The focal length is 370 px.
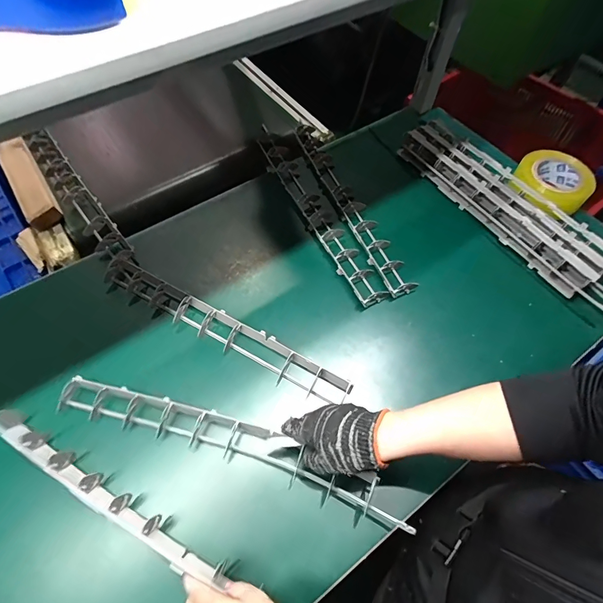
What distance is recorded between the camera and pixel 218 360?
587 millimetres

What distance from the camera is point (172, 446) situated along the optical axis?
0.511m

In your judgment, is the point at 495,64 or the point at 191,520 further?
the point at 495,64

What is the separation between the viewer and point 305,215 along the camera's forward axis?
26.35 inches

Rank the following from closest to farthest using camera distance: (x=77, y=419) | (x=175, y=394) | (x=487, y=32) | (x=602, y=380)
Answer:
(x=602, y=380) → (x=77, y=419) → (x=175, y=394) → (x=487, y=32)

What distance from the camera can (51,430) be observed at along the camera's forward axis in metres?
0.488

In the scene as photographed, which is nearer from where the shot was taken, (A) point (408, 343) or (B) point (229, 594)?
(B) point (229, 594)

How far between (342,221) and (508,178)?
1.009ft

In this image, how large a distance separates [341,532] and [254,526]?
107 mm

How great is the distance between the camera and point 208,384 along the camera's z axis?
591 mm

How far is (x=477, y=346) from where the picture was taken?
22.45 inches

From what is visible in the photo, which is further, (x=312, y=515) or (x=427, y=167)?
(x=427, y=167)

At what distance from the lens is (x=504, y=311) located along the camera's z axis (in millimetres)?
602

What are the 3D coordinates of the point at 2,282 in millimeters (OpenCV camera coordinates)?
(-549, -35, 684)

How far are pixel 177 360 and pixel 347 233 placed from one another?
35.3cm

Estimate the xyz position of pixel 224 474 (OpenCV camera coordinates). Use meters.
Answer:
(-0.102, 0.228, 0.492)

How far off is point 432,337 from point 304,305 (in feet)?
0.671

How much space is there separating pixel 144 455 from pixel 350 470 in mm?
281

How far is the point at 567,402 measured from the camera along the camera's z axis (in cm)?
33.7

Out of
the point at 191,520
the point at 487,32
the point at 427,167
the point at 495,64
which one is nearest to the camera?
the point at 191,520

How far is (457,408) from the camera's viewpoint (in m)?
0.390

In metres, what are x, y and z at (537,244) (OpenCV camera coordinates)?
(0.390, -0.095, 0.617)

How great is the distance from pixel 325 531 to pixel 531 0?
0.915 meters
